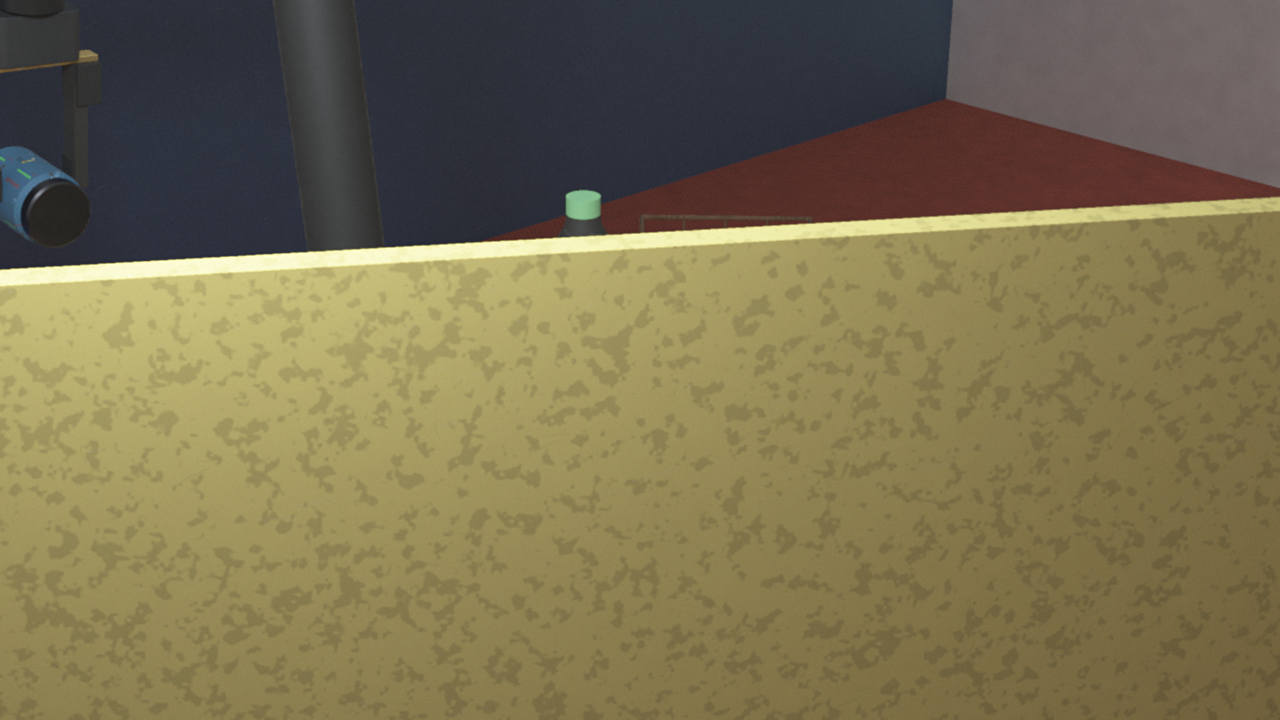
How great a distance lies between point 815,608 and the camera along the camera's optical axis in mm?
1085

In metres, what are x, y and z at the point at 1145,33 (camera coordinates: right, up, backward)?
(1.359, 0.878, -5.393)

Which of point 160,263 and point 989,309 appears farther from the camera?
point 989,309

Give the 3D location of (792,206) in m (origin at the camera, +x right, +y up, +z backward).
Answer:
(0.385, 0.387, -5.063)

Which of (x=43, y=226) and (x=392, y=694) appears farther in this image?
(x=43, y=226)

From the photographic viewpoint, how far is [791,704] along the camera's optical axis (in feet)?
3.633

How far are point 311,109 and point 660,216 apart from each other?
91.7 cm

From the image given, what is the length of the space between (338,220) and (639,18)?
11.579ft

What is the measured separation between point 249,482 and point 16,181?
956 mm

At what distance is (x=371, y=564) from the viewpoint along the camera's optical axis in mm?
1023

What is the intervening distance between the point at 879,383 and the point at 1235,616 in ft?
0.897

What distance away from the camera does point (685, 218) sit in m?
2.368

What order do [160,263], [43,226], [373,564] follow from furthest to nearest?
[43,226], [373,564], [160,263]

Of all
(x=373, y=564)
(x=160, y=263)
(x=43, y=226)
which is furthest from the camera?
(x=43, y=226)

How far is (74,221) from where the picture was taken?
1.858 metres

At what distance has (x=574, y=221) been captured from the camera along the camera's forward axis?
1731mm

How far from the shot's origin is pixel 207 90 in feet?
13.616

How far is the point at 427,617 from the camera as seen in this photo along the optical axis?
1.042m

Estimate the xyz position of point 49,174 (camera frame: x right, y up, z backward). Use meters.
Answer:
(-0.542, 0.170, -1.842)

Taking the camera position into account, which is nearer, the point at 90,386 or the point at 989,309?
the point at 90,386

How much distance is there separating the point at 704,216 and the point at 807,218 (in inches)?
4.78

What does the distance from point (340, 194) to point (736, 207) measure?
3580mm

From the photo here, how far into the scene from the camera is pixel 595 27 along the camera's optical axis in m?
4.866
